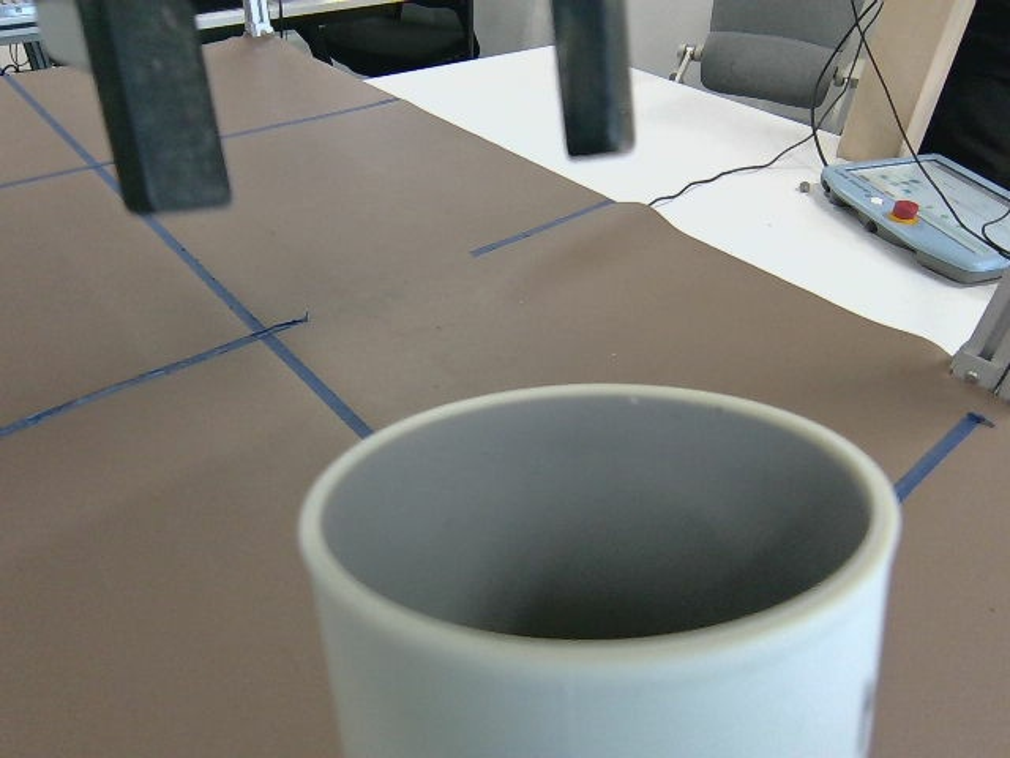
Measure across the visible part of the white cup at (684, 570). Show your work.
Physical span: about 8.0 cm
Opposite edges: (308, 570), (890, 570)
Span in pixels = 890 - 308 = 582 px
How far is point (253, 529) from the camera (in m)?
0.418
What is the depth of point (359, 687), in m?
0.093
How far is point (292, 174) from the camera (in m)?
0.809
